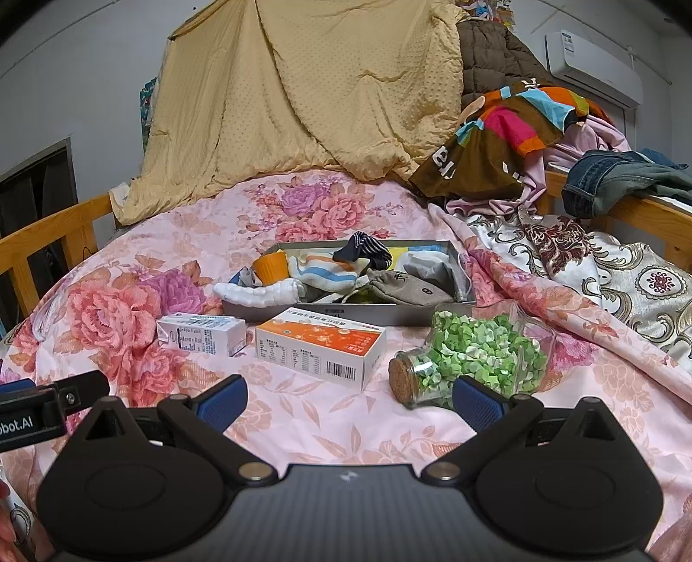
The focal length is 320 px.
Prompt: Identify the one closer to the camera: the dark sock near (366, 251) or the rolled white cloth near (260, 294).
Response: It looks like the rolled white cloth is nearer.

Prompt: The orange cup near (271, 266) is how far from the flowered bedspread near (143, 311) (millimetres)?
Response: Approximately 196 mm.

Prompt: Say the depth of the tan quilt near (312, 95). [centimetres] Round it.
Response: Somewhere near 98 cm.

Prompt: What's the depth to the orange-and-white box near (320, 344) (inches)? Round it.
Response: About 13 in from the camera.

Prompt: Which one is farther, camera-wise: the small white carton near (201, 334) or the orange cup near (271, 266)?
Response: The orange cup is further away.

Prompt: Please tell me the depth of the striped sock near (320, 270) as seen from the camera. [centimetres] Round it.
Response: That's 43 cm.

